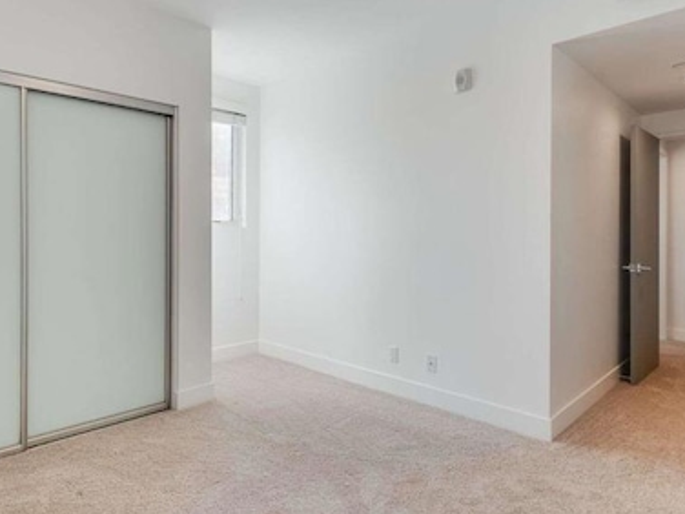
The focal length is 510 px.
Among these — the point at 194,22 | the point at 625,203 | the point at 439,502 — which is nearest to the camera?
the point at 439,502

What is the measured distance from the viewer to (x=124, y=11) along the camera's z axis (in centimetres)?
297

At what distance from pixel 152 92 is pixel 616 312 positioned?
153 inches

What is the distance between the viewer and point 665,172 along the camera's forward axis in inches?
236

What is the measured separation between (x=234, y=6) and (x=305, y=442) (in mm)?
2716

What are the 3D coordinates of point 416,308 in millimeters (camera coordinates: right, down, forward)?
(512, 366, 3715)

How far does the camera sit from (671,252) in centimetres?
601

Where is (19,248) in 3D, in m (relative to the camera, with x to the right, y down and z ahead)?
(-1.77, -0.05, 2.63)

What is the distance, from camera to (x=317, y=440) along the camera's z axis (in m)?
3.00

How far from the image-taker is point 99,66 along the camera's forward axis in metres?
2.88

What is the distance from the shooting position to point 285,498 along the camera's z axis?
234 centimetres

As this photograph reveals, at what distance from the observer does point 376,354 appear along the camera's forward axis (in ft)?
13.1

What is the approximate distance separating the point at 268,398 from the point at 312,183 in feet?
6.01

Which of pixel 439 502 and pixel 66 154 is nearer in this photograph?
pixel 439 502

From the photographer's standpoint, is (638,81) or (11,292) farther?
(638,81)

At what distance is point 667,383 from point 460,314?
2.06 meters

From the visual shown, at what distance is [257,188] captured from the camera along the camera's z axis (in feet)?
16.0

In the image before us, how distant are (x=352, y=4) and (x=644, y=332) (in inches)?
137

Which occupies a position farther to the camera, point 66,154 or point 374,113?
point 374,113

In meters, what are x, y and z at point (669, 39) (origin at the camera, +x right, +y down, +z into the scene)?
(1.81, -1.22, 2.94)

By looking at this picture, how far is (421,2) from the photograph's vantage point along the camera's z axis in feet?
10.6

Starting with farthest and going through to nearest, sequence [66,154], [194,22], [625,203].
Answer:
[625,203] → [194,22] → [66,154]

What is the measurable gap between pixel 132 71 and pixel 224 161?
1.71 meters
